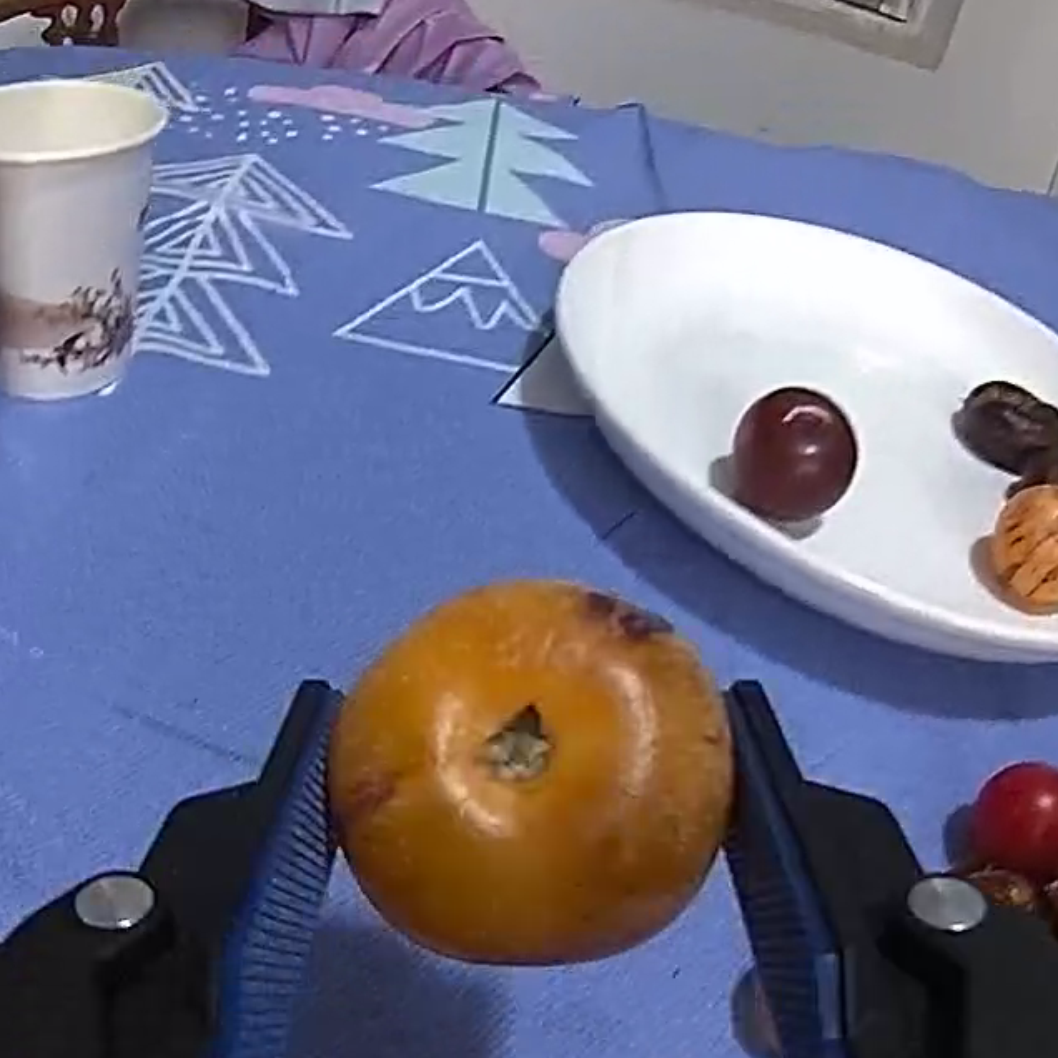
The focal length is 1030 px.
Check whether the width of the orange persimmon at <528, 761> is under 9 centimeters.
Answer:
Yes.
Estimate how far from the lens the paper cup at <57, 160> is.
Answer:
24.5 centimeters.
Which is further off, the white plate at <686, 318> or the orange persimmon at <528, 761>?
Answer:
The white plate.
